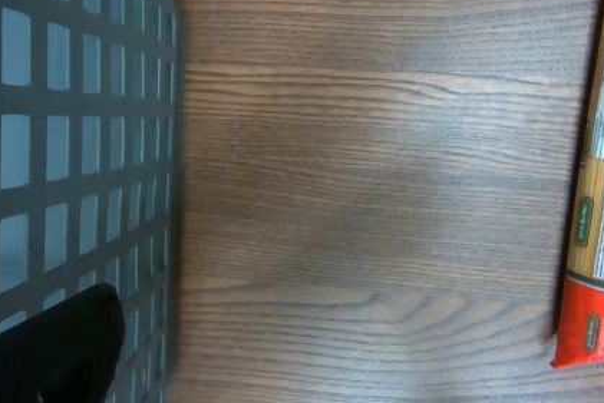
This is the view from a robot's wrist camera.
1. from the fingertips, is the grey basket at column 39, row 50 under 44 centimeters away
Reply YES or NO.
YES.
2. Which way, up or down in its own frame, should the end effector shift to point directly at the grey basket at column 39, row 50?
Up.
